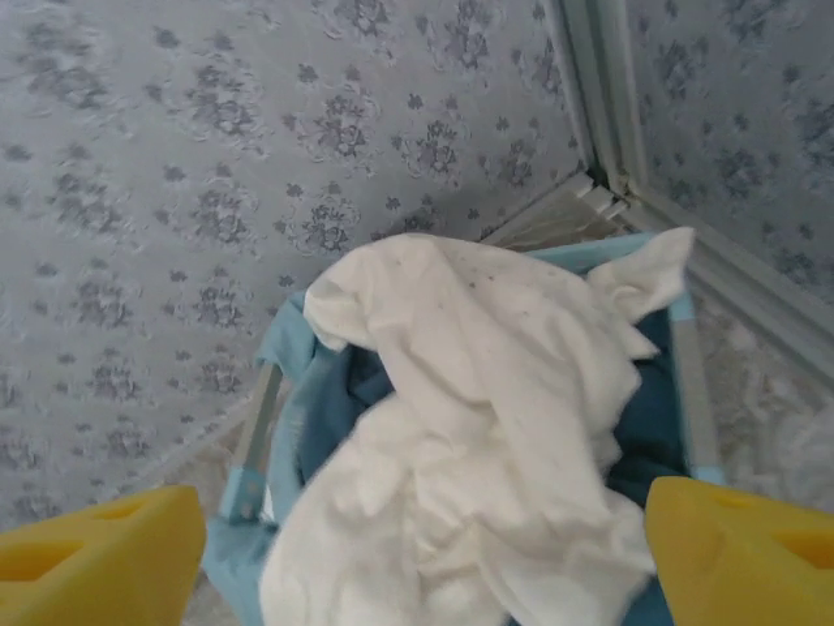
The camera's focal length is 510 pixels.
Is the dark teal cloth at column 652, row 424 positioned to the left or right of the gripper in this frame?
right
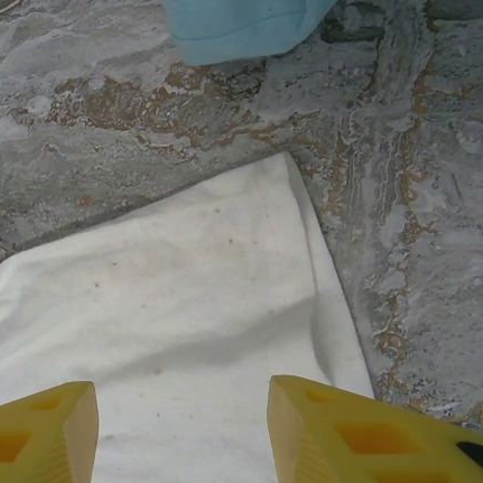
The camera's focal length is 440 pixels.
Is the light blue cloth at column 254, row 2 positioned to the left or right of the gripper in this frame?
right
